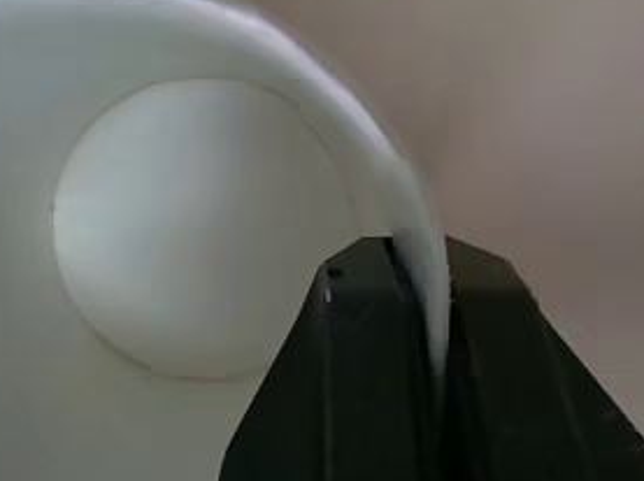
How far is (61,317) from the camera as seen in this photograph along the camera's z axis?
14.1 centimetres

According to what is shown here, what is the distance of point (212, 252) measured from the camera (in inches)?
5.52

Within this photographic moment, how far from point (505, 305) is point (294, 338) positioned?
0.017 m

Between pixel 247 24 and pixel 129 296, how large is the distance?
7.8cm

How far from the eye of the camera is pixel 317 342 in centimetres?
7.1

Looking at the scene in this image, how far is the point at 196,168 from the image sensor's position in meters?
0.138

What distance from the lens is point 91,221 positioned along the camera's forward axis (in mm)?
142

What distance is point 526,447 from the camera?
0.065 m

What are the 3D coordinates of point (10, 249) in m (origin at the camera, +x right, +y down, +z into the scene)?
(-0.046, 0.001, 0.133)

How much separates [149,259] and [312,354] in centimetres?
7.6

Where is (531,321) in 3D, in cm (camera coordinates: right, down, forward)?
(1.6, 0.6, 7.3)

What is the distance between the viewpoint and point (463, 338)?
0.071 metres

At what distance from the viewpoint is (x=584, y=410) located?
68 mm

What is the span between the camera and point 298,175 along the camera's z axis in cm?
13.7

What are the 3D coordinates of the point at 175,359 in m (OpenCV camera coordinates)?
(-0.023, 0.019, 0.145)

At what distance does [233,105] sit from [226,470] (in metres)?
0.080
